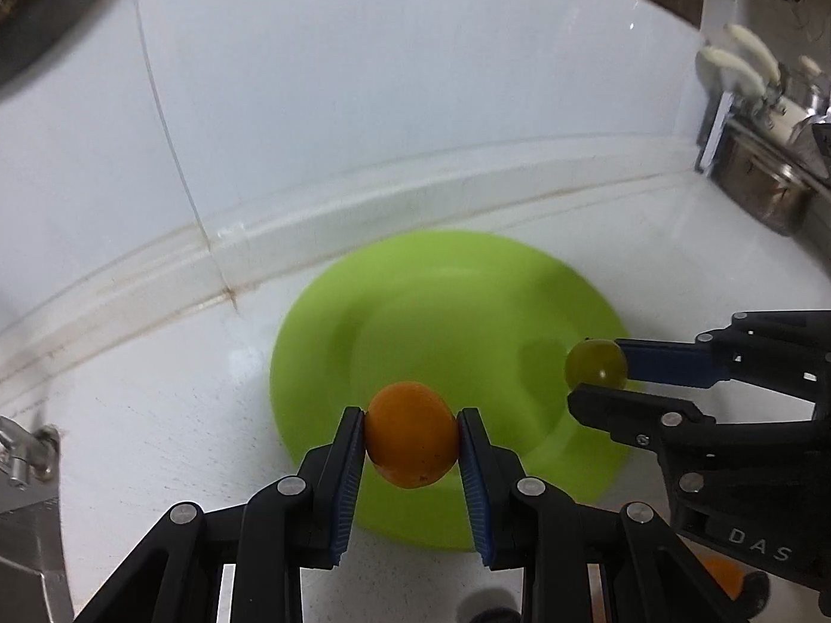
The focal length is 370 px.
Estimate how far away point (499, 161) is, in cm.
30.1
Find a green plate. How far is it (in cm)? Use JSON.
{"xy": [479, 316], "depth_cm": 23.9}
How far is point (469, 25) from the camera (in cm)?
20.2
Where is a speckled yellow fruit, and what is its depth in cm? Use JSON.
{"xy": [595, 362], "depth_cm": 13.1}
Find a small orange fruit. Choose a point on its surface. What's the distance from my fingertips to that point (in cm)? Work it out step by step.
Where the fingertips would meet: pixel (410, 420), depth ~ 13.1 cm
Small orange fruit: pixel (409, 424), depth ~ 10.0 cm
Forward = object depth - fingertip depth = 10.0 - 13.1 = -3.1 cm
Right of the fingertips ~ 0.0 cm
Down from the fingertips ~ -0.7 cm
Total distance = sqrt(forward**2 + right**2 + down**2) = sqrt((-3.1)**2 + 0.0**2 + (-0.7)**2) = 3.2 cm
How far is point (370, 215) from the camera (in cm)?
27.9
